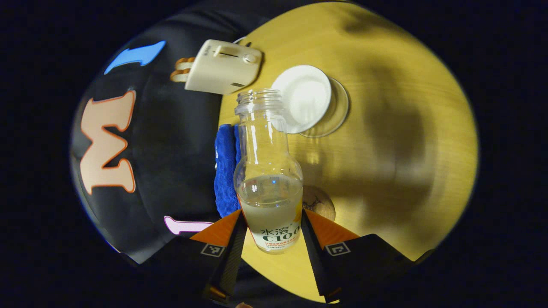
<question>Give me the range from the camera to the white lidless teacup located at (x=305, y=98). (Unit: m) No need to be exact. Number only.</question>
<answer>0.15</answer>
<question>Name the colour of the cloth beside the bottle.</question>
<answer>Blue</answer>
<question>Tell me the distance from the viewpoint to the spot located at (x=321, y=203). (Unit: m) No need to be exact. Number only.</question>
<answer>0.16</answer>
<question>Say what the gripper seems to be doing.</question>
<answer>Grasping a bottle, perhaps to pour</answer>
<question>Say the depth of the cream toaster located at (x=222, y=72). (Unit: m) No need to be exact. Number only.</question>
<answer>0.22</answer>
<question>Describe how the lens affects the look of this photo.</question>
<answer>It's a fisheye view, with a curved, distorted scene surrounded by black.</answer>
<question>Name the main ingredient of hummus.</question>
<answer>Chickpeas</answer>
